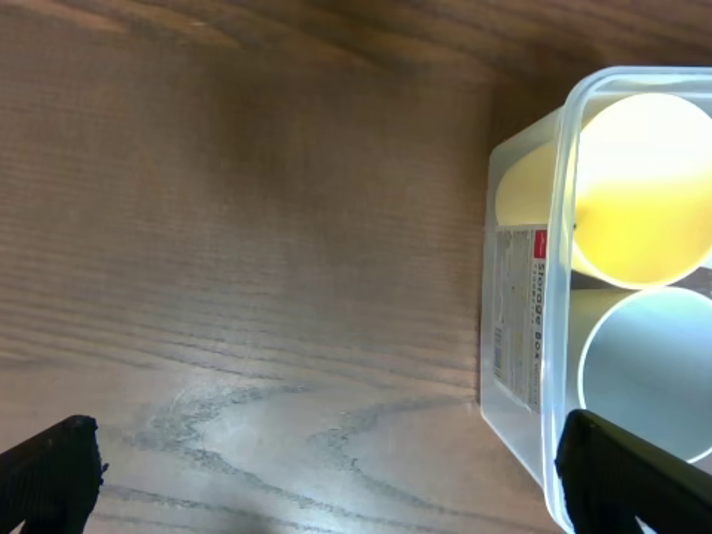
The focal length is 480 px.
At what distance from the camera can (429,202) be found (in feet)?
0.914

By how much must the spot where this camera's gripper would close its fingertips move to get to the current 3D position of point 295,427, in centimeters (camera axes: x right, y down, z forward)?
(-2.7, 5.9, 18.0)

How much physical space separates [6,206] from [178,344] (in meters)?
0.117

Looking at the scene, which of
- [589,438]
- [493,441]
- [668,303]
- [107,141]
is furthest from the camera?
[493,441]

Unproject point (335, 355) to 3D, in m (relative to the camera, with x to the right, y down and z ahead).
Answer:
(-0.012, 0.050, 0.276)

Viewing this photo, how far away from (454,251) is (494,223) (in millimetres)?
28

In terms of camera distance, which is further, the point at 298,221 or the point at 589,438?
the point at 298,221

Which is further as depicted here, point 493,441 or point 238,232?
point 493,441

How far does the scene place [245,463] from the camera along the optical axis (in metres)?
0.272

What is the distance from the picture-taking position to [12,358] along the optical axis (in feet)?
0.809

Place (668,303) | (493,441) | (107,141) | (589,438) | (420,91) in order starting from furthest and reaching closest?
(493,441), (420,91), (107,141), (668,303), (589,438)

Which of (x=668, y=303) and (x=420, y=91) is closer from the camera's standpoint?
(x=668, y=303)

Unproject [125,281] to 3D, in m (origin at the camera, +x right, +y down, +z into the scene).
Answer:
(-0.126, 0.008, 0.254)

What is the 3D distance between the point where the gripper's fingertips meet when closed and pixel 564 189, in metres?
0.138

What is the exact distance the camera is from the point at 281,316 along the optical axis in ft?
0.884

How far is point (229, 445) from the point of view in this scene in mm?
270

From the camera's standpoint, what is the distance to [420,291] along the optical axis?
11.08 inches

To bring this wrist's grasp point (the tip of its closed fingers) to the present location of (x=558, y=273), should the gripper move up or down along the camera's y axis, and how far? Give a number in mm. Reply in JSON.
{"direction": "up", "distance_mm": 31}

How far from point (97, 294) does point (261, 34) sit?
167 millimetres

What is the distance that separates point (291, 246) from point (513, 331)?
12.3 cm

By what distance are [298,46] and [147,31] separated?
3.17 inches

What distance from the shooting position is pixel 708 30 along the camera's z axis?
298 mm

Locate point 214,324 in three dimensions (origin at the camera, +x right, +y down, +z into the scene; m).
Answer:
(-0.079, 0.032, 0.264)

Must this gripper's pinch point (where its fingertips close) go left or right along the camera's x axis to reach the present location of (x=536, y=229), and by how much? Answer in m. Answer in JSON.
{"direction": "right", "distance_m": 0.084}

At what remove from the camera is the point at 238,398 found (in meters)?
0.269

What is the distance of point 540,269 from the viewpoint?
200 millimetres
